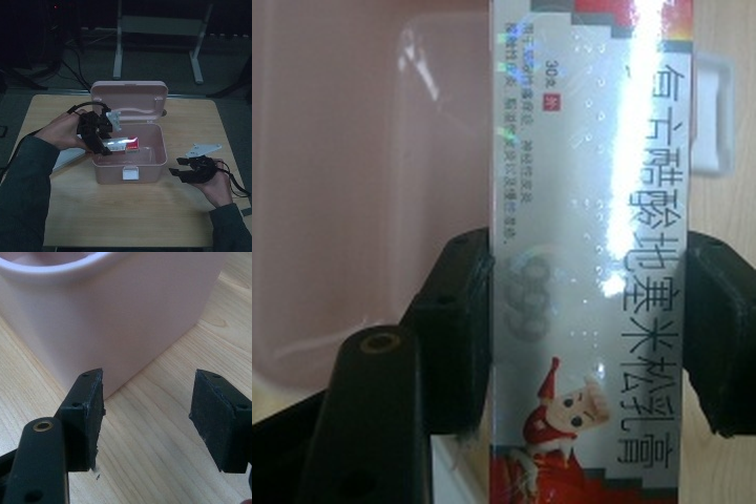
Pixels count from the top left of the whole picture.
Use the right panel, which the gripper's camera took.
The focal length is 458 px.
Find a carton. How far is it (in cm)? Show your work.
Pixel: (591, 240)
Opposite edges: (491, 250), (686, 253)
Apparent size = sqrt((686 - 491)^2 + (253 - 250)^2) = 195 px
Actual size: about 3.9 cm
Depth = focal length * actual size / apparent size = 458 * 3.9 / 195 = 9.2 cm
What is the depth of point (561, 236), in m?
0.092
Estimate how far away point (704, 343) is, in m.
0.084
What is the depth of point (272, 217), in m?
0.306
